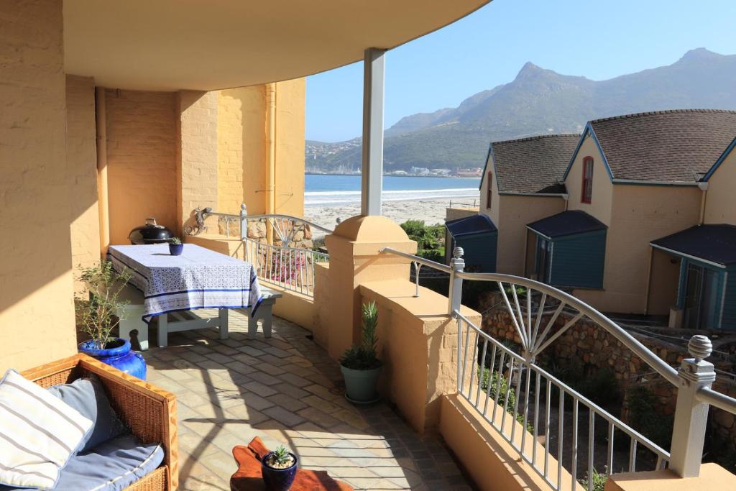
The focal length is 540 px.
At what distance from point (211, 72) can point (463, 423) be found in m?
5.30

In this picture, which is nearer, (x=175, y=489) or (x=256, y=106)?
(x=175, y=489)

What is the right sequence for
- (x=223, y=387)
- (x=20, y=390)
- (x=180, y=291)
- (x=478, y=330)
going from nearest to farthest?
(x=20, y=390) → (x=478, y=330) → (x=223, y=387) → (x=180, y=291)

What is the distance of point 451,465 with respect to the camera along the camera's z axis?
11.1 ft

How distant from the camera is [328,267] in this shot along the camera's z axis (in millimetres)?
5457

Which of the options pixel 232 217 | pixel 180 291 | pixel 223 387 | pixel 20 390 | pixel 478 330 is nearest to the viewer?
pixel 20 390

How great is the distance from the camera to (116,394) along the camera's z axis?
2703 mm

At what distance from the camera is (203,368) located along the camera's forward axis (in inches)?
190

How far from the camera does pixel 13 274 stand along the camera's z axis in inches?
112

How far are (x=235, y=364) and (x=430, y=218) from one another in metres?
38.8

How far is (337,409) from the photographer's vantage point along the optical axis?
4113 millimetres

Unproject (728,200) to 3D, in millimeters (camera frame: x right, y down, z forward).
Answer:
(9227, -1141, 13852)

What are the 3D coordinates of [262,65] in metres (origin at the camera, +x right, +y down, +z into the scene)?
(-1.17, -2.00, 6.03)

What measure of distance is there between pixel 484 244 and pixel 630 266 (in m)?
6.13

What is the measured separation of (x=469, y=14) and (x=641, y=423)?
10169 millimetres

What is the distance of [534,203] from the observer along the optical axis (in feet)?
66.4

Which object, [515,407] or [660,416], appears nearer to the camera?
[515,407]

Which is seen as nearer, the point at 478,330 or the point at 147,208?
the point at 478,330

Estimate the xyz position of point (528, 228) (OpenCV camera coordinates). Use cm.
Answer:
(597, -61, 2012)

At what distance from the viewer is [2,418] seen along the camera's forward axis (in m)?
2.23

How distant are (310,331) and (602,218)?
1331cm

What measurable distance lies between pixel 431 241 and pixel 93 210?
2135cm

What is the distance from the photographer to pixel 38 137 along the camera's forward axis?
287 centimetres
